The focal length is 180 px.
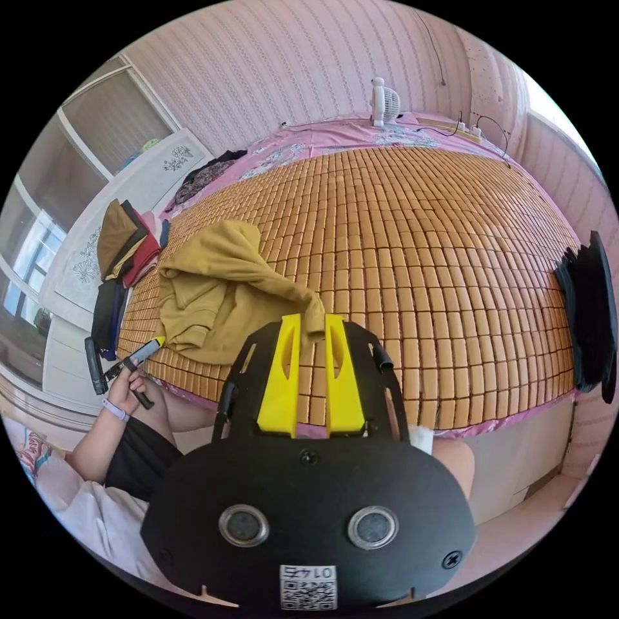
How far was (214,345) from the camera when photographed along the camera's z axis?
31.9 cm

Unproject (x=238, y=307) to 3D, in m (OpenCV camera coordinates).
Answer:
(-0.132, -0.012, 0.323)

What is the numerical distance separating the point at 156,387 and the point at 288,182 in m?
0.784

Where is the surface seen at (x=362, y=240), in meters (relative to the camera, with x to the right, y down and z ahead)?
(0.104, -0.143, 0.322)

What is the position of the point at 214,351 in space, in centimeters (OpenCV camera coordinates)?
(-18.1, 7.2, 31.5)

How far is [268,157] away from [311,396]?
1.146 metres

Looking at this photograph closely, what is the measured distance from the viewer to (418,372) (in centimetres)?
20.8

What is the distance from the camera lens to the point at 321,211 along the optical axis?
0.392m

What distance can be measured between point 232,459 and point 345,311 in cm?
24.8

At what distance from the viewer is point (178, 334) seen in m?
0.344

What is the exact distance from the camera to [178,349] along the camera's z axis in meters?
0.344

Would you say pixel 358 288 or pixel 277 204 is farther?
pixel 277 204

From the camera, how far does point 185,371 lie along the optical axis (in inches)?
12.87

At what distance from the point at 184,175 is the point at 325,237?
171.5 cm

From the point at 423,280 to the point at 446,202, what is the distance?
0.256 metres

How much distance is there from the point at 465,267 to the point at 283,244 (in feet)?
1.200

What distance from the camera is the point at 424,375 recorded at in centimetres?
20.4

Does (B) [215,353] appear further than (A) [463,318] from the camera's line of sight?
Yes

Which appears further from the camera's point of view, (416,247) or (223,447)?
(416,247)

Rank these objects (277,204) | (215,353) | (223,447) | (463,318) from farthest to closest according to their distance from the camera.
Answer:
1. (277,204)
2. (215,353)
3. (463,318)
4. (223,447)

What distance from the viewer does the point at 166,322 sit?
363 mm

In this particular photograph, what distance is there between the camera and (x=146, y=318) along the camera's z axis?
471mm

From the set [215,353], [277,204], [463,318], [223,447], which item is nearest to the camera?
[223,447]
